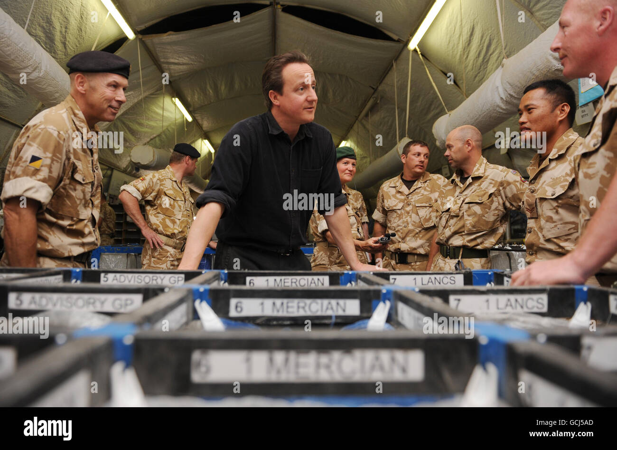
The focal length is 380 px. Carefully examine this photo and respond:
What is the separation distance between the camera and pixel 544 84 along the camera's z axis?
2.17 metres

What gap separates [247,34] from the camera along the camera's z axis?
4.94m

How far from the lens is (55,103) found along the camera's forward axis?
129 inches

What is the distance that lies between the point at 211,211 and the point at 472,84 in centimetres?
375

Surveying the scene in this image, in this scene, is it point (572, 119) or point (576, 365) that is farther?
point (572, 119)

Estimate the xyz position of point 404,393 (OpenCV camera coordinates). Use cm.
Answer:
(10, 18, 41)

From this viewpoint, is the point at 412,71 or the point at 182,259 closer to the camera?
the point at 182,259

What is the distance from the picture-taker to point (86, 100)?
6.05 feet

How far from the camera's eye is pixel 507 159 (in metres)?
4.63

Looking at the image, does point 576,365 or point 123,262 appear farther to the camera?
point 123,262

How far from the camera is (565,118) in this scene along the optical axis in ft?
7.02

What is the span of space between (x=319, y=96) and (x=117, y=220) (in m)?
5.55

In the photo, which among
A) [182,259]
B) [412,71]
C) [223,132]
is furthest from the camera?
[223,132]

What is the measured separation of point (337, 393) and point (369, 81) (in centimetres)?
590

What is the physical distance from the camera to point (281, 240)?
1.59 m

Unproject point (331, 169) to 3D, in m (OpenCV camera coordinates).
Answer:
(0.11, -0.26, 1.82)

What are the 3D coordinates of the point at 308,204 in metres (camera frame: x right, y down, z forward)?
(0.00, -0.09, 1.70)

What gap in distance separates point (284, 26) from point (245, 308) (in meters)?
4.76

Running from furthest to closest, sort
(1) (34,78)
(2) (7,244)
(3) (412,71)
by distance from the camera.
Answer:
(3) (412,71), (1) (34,78), (2) (7,244)

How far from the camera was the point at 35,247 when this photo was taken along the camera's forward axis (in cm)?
150

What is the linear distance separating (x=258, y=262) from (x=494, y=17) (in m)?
3.19

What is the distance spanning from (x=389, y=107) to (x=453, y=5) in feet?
8.14

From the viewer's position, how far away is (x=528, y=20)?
10.4 ft
